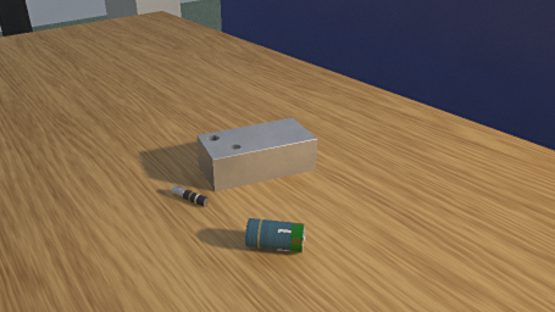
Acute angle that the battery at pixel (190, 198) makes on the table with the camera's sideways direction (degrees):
30
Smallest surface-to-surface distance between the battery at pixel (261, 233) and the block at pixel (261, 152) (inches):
3.3
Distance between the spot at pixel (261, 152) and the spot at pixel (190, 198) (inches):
3.5
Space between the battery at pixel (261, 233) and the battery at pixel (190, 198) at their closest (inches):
2.5
